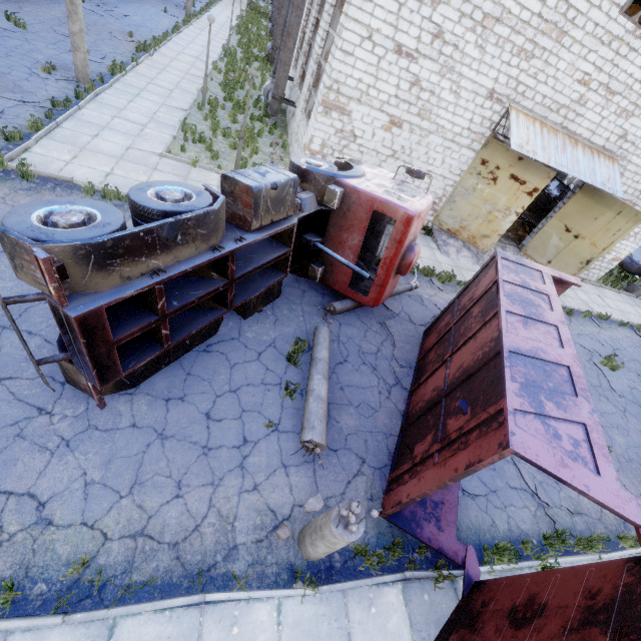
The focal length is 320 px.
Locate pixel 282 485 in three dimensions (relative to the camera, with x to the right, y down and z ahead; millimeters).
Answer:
(-638, 2799, 5445)

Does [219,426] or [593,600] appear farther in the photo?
[219,426]

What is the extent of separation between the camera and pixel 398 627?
471 cm

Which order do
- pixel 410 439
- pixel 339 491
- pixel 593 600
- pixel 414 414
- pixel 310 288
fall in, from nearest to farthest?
pixel 593 600
pixel 339 491
pixel 410 439
pixel 414 414
pixel 310 288

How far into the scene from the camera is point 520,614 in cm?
395

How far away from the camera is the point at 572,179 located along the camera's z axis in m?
39.3

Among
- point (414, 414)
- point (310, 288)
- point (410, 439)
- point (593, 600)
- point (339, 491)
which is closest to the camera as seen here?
point (593, 600)

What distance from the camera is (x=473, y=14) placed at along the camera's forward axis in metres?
9.59

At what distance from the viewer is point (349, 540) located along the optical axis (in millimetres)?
3934

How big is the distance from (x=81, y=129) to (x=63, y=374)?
9651 mm

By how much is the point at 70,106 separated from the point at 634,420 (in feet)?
71.6

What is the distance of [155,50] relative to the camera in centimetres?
1880

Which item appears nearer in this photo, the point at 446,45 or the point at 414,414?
the point at 414,414

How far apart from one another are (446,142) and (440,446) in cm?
1177

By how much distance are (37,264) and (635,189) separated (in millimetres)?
21414

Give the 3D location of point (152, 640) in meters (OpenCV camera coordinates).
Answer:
(-1.99, 3.79, 3.80)

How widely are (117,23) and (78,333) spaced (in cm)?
2621

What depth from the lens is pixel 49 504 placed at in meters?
4.27

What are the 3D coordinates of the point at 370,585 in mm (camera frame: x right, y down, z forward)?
(763, 4075, 4930)

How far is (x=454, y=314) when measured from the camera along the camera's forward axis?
7.88 m

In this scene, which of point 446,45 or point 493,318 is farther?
point 446,45

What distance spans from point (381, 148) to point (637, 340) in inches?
597

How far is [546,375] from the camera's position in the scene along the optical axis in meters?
4.79
